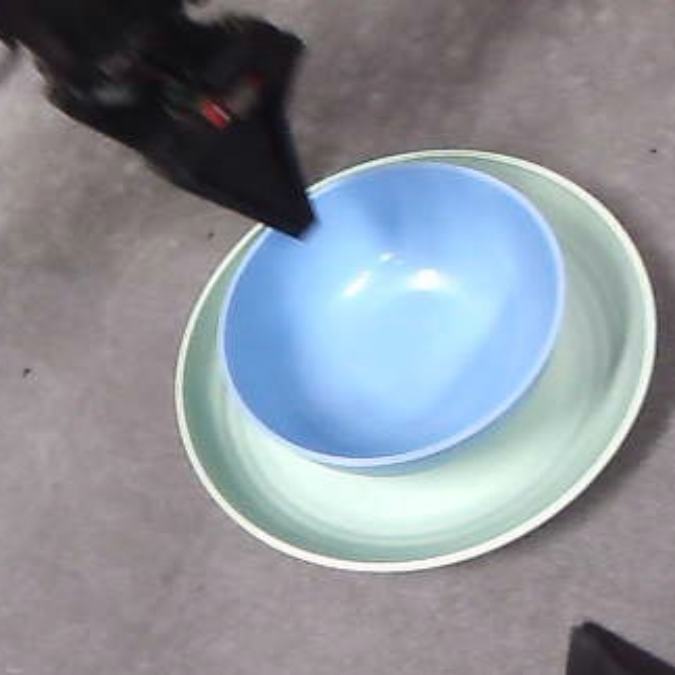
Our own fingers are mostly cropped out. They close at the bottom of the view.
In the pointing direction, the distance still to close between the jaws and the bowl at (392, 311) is 0.32 m.
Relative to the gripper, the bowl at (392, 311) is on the right.
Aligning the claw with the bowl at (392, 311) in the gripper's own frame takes 0.08 m right and 0.03 m down.
